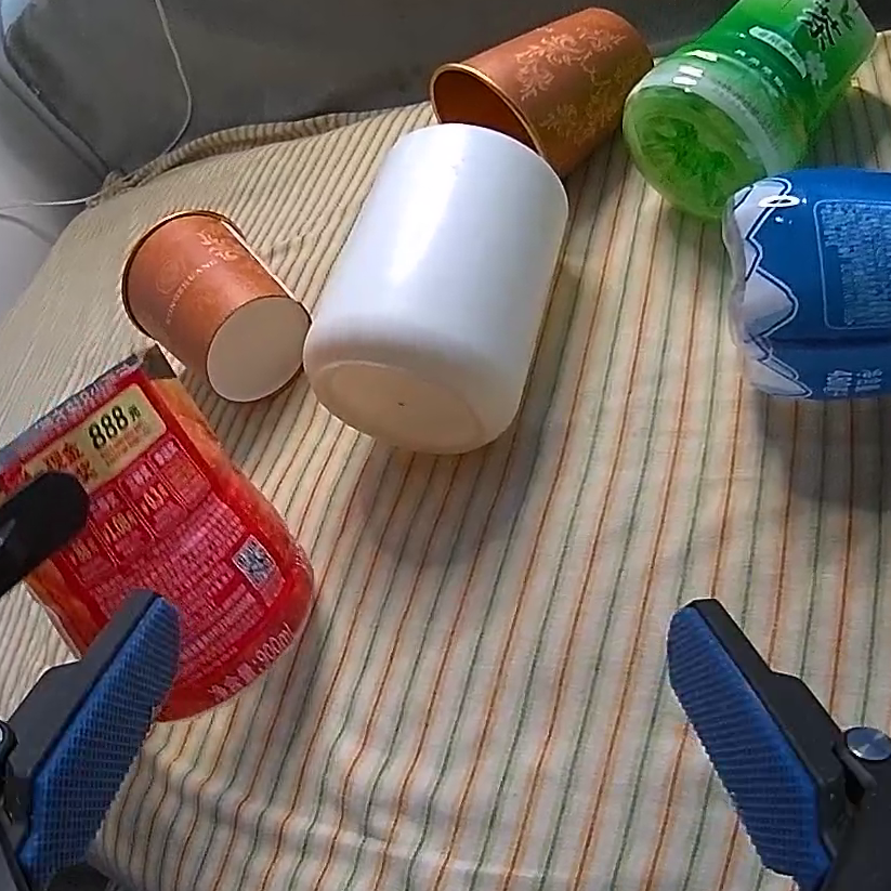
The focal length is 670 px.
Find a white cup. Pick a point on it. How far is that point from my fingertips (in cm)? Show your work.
Where the fingertips would meet: pixel (423, 606), depth ~ 12.9 cm
White cup: pixel (429, 311), depth ~ 18.4 cm
Ahead = object depth - fingertip depth = 18.4 - 12.9 = 5.5 cm
Right of the fingertips ~ 0.2 cm
Down from the fingertips ~ -6.7 cm
Straight-line distance = sqrt(ahead**2 + right**2 + down**2) = sqrt(5.5**2 + 0.2**2 + (-6.7)**2) = 8.7 cm
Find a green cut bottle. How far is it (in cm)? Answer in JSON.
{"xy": [730, 110], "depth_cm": 17.6}
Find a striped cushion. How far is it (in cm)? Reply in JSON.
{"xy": [466, 834], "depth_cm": 15.9}
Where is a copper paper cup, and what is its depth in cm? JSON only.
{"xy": [555, 86], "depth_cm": 23.6}
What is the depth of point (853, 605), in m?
0.142
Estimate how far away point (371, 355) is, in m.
0.186
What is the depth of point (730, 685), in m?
0.085
